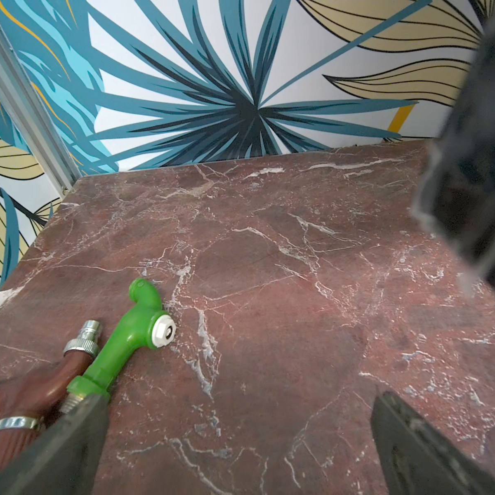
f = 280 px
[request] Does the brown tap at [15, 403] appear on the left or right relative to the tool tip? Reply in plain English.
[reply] For alignment with the brown tap at [15, 403], the direction of travel is left.
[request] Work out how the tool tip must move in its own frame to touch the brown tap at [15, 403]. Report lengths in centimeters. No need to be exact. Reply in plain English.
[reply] The hand-frame displacement from the fingertips to the brown tap at [15, 403] is 15 cm left, 8 cm down and 6 cm forward.
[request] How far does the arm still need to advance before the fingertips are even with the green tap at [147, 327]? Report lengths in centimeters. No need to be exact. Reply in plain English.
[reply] Along the tool axis, the green tap at [147, 327] sits beyond the tool tip by 10 cm.
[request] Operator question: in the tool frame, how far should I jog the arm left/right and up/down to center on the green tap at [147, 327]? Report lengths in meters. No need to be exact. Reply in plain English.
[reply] The alignment correction needed for the green tap at [147, 327] in the gripper frame is 0.07 m left and 0.05 m down.
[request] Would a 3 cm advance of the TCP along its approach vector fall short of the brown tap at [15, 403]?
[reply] Yes.
